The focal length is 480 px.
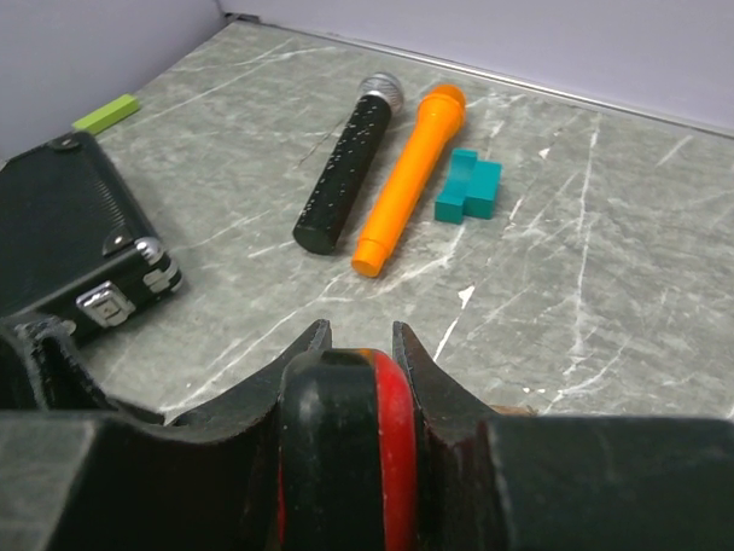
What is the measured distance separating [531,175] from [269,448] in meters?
0.446

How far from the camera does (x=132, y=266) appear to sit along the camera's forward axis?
0.369m

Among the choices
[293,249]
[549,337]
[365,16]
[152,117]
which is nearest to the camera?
[549,337]

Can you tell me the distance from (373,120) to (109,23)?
38.8cm

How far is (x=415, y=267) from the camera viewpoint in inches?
16.22

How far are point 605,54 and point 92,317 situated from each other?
0.561m

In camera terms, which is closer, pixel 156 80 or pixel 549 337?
pixel 549 337

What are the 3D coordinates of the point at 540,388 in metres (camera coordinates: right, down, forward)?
(0.125, 0.081, 0.339)

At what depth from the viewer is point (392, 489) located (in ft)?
0.247

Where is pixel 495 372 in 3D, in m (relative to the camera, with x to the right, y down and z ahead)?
(0.095, 0.072, 0.349)

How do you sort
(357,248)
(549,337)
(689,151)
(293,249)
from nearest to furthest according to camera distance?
1. (549,337)
2. (357,248)
3. (293,249)
4. (689,151)

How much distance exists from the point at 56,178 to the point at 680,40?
60.9 cm

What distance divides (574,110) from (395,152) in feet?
0.681

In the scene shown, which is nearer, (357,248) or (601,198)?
(357,248)

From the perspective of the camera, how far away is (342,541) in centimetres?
7.3

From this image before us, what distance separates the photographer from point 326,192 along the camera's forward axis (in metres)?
0.425

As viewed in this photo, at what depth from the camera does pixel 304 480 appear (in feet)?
0.244

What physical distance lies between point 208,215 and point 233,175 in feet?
0.190

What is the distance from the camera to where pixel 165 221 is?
1.550 feet

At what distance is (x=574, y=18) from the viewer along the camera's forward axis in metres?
0.495

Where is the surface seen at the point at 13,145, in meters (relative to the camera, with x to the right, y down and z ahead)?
(-0.409, -0.150, 0.554)

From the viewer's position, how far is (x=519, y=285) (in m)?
0.391

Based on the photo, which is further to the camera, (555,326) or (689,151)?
(689,151)
